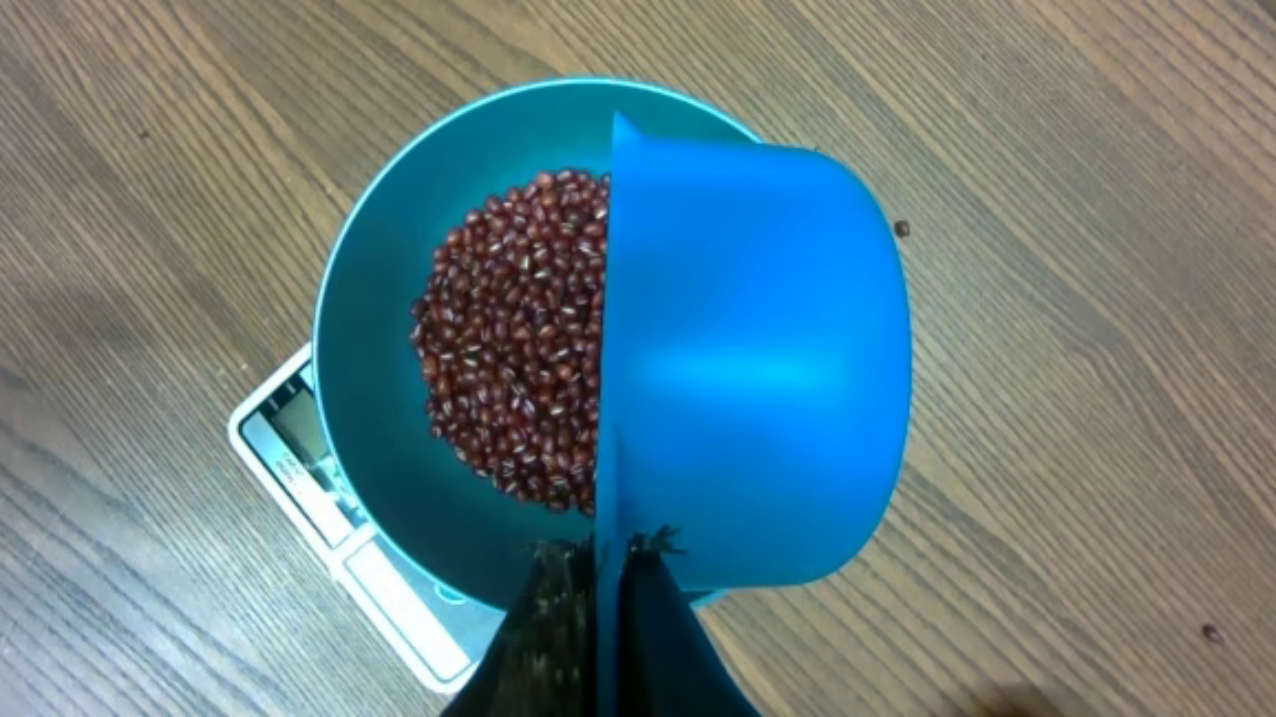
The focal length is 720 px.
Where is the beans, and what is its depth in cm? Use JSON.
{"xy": [504, 343], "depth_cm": 25.8}
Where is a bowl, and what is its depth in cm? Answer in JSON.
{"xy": [349, 343], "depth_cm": 22.9}
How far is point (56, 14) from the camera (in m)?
0.33
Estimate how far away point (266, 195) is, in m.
0.32
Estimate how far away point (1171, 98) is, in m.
0.32
